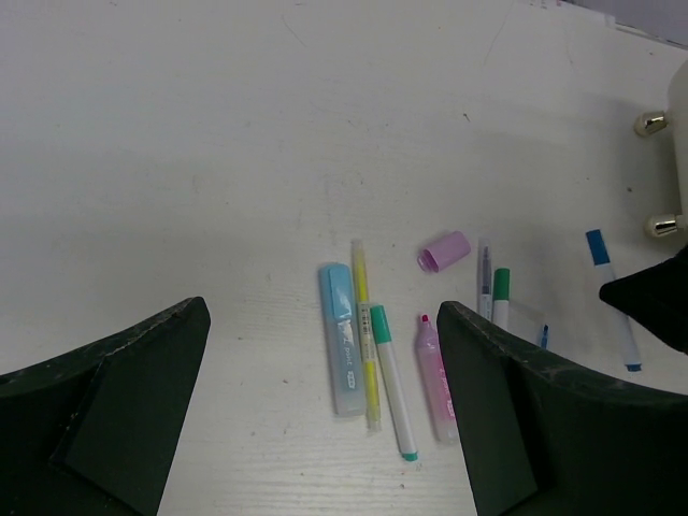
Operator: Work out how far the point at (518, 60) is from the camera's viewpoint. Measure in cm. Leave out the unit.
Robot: 46.3
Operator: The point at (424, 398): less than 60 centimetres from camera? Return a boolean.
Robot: true
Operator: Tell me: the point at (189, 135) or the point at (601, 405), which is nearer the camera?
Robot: point at (601, 405)
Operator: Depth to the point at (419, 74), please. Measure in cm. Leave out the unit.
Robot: 42.3
